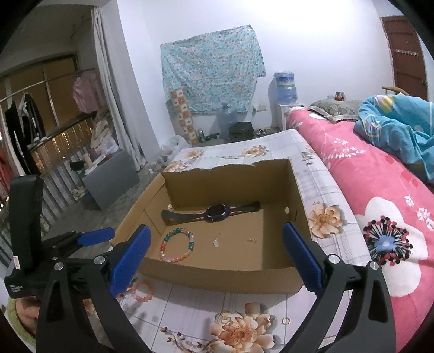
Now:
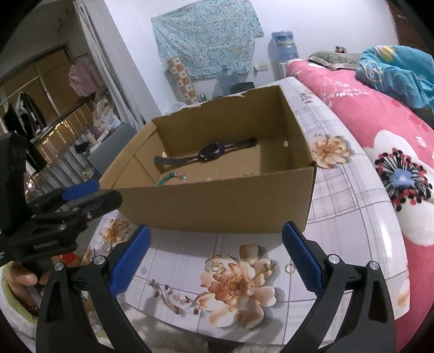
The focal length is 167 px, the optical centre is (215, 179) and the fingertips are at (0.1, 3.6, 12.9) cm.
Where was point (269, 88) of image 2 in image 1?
[279, 160]
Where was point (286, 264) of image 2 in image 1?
[282, 317]
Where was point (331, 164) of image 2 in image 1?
[326, 234]
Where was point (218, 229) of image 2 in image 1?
[226, 289]
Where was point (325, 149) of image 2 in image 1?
[321, 219]
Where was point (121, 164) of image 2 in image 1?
[133, 219]
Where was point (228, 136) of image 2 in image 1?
[234, 198]
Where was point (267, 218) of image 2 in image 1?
[267, 286]
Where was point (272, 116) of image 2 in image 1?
[277, 184]
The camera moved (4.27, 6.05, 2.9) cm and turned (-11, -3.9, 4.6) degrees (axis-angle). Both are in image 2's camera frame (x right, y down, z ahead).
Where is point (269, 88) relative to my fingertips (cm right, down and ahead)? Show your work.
Same point in image 1: (279, 160)
Lens distortion: too large to triangulate
Estimated depth ≈ 25.8 cm
Right of the camera ≈ 9.8 cm
Down from the camera ≈ -16.5 cm
Offset = (right, down, depth) - fingertips = (9.8, -16.5, 25.8) - (0.1, 3.6, 12.9) = (9.7, -20.1, 12.9) cm
Between the fingers? no
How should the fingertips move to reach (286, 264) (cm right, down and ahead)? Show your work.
Same point in image 1: (282, 317)
Lens distortion: too large to triangulate
Estimated depth ≈ 16.5 cm
Right of the camera ≈ 8.4 cm
Down from the camera ≈ 9.9 cm
Offset = (right, down, depth) - fingertips = (8.4, 9.9, 16.5) - (0.1, 3.6, 12.9) = (8.3, 6.3, 3.6) cm
Between the fingers? no
